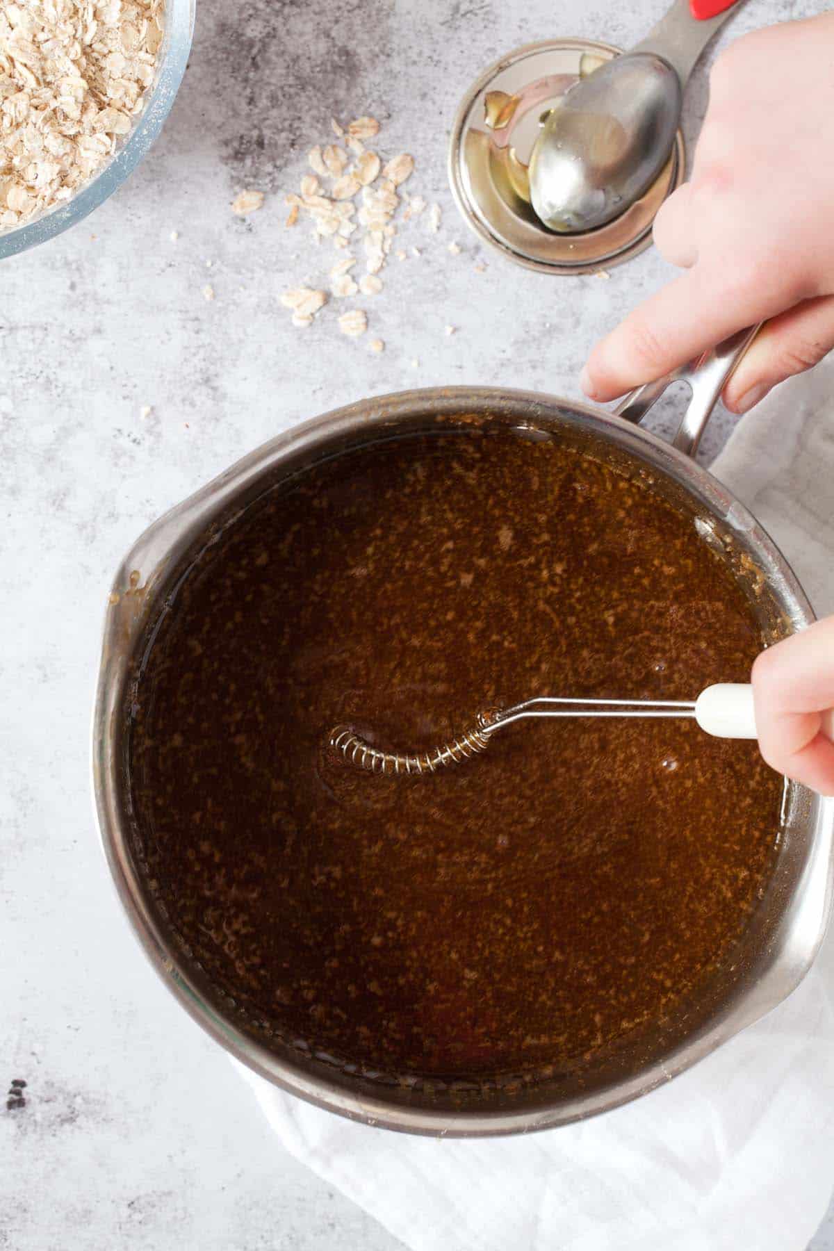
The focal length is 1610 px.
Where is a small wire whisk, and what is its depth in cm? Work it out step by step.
Location: (478, 738)
Edges: (336, 750), (752, 700)
Span in pixels = sqrt((752 - 336)^2 + (750 - 700)^2) = 419 px
Real span ≈ 12.3 cm
Depth = focal length * real span / span in pixels = 1610 * 12.3 / 419 = 47.3 cm
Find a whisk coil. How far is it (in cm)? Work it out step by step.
Location: (406, 758)
Edges: (334, 750), (485, 750)
Span in pixels = 485 - 334 = 151 px
Real span ≈ 4.4 cm
Depth = focal length * real span / span in pixels = 1610 * 4.4 / 151 = 46.9 cm
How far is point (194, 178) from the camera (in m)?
0.509
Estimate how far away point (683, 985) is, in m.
0.495
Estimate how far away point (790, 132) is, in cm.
46.1
